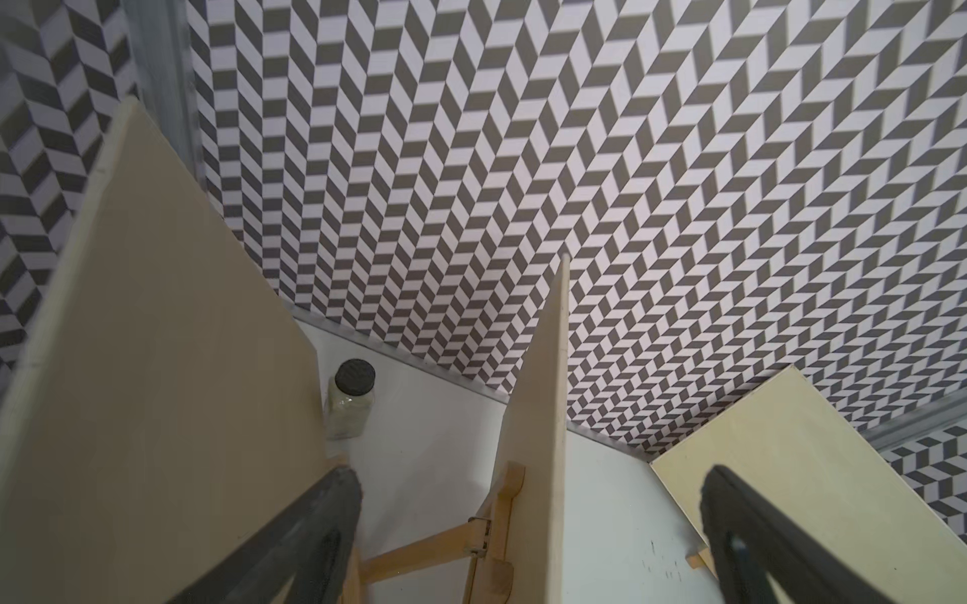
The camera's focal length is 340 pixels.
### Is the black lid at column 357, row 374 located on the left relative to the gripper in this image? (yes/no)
Yes

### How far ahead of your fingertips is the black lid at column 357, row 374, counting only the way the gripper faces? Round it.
Something like 29 cm.

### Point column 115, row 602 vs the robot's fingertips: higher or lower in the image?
Point column 115, row 602 is lower in the image.

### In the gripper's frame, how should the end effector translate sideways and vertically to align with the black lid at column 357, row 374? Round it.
Move the gripper 18 cm to the left and 17 cm down.

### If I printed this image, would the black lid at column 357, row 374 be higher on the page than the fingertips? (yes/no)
Yes.

